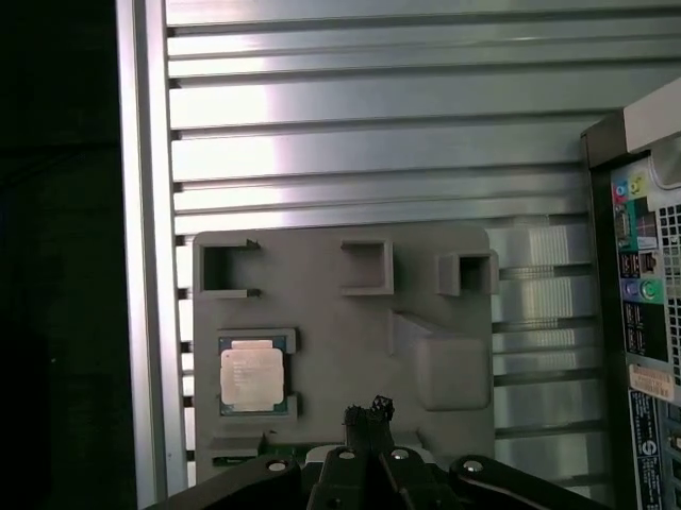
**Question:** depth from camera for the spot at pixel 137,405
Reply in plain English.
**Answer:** I'd say 0.309 meters.

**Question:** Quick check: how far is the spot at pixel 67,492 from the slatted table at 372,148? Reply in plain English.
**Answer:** Looks like 1.306 meters.

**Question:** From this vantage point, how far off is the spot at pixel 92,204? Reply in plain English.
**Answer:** Its depth is about 1.141 meters.

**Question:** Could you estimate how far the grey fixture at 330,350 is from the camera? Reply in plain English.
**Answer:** Somewhere near 0.307 meters.

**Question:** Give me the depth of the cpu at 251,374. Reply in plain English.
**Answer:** Somewhere near 0.290 meters.

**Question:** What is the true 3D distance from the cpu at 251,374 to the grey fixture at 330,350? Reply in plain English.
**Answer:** Somewhere around 0.058 meters.

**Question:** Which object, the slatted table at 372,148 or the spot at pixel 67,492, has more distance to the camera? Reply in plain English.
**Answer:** The spot at pixel 67,492 is further away.

